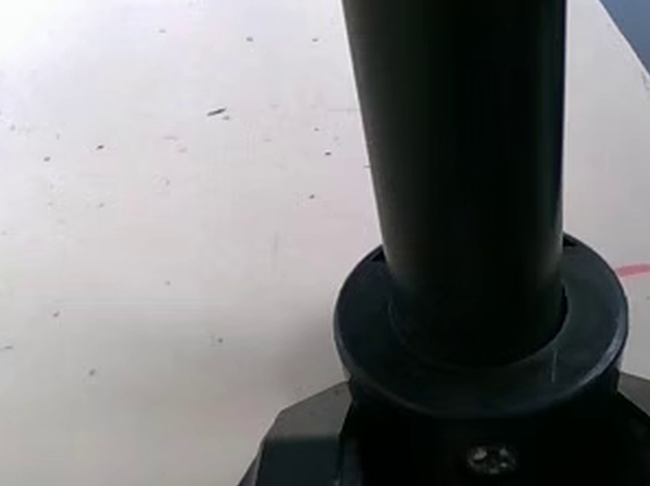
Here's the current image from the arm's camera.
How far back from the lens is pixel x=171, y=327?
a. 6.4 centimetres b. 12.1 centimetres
b.
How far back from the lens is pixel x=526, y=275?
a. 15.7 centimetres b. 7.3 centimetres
b.
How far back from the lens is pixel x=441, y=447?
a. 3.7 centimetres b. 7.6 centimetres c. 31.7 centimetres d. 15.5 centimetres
b.
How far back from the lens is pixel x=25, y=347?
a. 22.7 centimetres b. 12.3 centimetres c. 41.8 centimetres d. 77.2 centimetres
b.
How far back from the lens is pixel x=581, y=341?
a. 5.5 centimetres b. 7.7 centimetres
b.
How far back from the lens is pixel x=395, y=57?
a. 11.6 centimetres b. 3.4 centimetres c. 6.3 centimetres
c.
